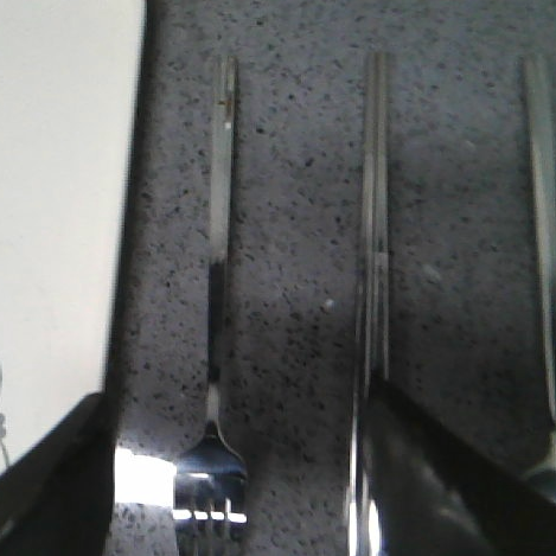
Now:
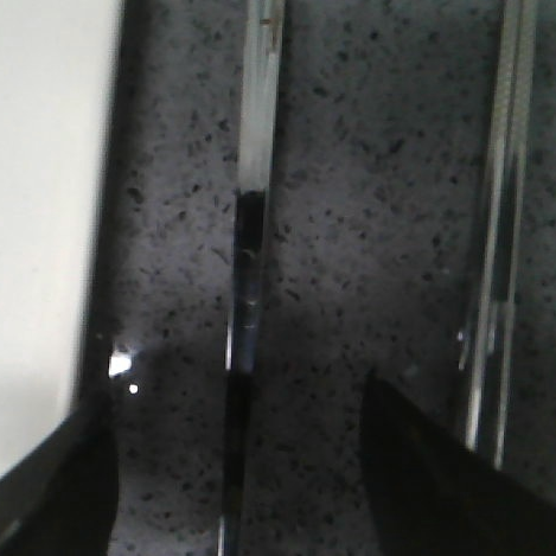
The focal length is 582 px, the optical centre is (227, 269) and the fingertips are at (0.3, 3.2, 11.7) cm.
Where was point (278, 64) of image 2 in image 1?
[231, 128]
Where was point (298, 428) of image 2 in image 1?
[256, 344]
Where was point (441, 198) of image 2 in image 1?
[339, 192]
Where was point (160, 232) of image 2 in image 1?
[163, 220]
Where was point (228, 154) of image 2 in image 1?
[204, 170]
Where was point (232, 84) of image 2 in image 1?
[206, 129]
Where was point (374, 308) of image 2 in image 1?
[301, 263]
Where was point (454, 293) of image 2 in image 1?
[351, 252]
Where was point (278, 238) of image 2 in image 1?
[238, 221]
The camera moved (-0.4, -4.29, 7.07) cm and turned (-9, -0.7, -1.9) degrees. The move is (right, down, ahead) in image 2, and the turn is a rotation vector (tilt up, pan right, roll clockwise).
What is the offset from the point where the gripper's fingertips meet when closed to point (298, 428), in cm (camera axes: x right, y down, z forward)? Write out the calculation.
Same point in image 1: (256, 344)
Lens distortion: small
Corrected for the turn = (256, 344) rotated by (9, 0.7, 1.9) degrees = (262, 253)
Shift in y = 253 - 428 = -175 px
Pixels from centre = 253 - 269 = -16 px
Depth = (focal length · move down - pixels from centre · move ahead) / shift = (582 · (-4.29) - (-16) · 7.07) / (-175) = (-2496.78 - (-113.12)) / (-175) = -2383.66 / (-175) = 13.6 cm
Right of the camera = (x - centre x) · depth / focal length = (298 - 227) · 13.6 / 582 = 1.7 cm
Down from the camera = (y - centre y) · depth / focal length = (428 - 269) · 13.6 / 582 = 3.7 cm
From the fingertips = (right, down, depth) - fingertips = (1.7, 3.7, 13.6) - (0.3, 3.2, 11.7) = (1.4, 0.5, 1.9) cm
Between the fingers? no
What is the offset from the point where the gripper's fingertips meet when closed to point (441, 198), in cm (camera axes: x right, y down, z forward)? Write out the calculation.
Same point in image 1: (339, 192)
Lens distortion: small
Corrected for the turn = (339, 192) rotated by (9, 0.7, 1.9) degrees = (354, 100)
Shift in y = 100 - 198 = -98 px
Pixels from centre = 100 - 269 = -169 px
Depth = (focal length · move down - pixels from centre · move ahead) / shift = (582 · (-4.29) - (-169) · 7.07) / (-98) = (-2496.78 - (-1194.83)) / (-98) = -1301.95 / (-98) = 13.3 cm
Right of the camera = (x - centre x) · depth / focal length = (441 - 227) · 13.3 / 582 = 4.9 cm
Down from the camera = (y - centre y) · depth / focal length = (198 - 269) · 13.3 / 582 = -1.6 cm
From the fingertips = (right, down, depth) - fingertips = (4.9, -1.6, 13.3) - (0.3, 3.2, 11.7) = (4.6, -4.8, 1.6) cm
Between the fingers? no
